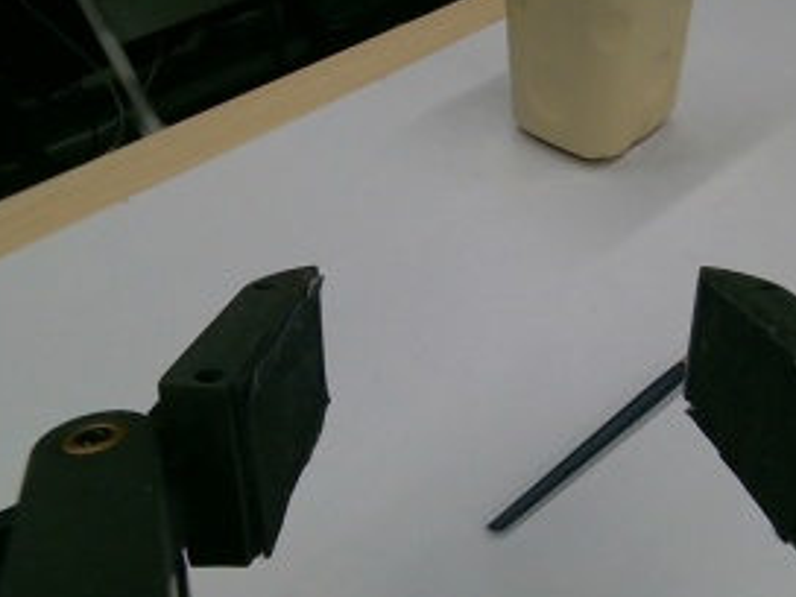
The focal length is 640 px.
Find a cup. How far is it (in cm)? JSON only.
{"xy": [598, 13], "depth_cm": 30.9}
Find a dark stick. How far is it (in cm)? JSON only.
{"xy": [668, 381], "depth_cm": 27.1}
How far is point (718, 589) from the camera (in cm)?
22.1
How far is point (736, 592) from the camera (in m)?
0.22
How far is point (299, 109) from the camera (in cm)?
49.5
